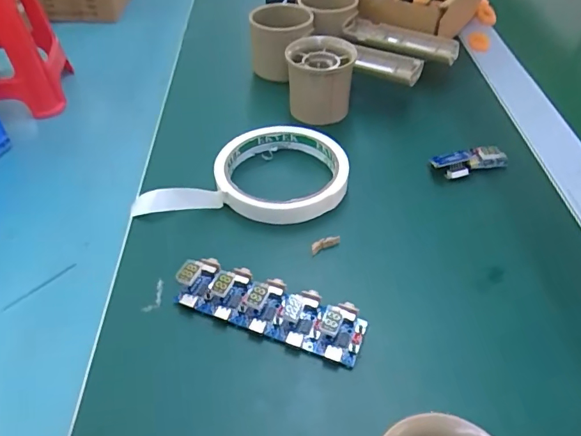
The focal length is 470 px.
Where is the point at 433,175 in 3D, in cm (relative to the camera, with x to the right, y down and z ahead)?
(10.5, -3.1, 35.1)

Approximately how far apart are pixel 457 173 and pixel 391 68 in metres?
0.121

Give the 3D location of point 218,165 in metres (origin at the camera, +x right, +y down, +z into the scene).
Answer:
(-0.052, -0.038, 0.343)

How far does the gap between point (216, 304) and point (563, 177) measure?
0.882ft

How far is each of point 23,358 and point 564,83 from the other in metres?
1.620

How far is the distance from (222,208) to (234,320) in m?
0.092

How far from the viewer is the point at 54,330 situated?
3.836ft

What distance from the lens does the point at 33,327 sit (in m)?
1.153

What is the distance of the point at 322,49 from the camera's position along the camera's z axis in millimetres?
395

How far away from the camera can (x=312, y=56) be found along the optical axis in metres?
0.393

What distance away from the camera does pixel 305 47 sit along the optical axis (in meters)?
0.397

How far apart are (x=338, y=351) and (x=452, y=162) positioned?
6.98 inches

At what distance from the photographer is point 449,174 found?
0.347m

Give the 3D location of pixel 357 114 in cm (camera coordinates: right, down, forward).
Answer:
(5.8, -8.9, 41.0)

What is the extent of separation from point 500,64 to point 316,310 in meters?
0.345

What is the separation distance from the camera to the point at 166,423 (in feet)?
0.781

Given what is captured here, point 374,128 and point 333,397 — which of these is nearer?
point 333,397

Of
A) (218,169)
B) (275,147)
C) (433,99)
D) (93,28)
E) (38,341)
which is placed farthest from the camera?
(93,28)

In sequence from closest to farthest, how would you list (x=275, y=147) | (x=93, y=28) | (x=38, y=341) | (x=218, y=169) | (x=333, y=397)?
(x=333, y=397), (x=218, y=169), (x=275, y=147), (x=38, y=341), (x=93, y=28)

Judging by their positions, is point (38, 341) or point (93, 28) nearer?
point (38, 341)

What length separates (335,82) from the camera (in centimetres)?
37.2

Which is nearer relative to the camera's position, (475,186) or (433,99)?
(475,186)
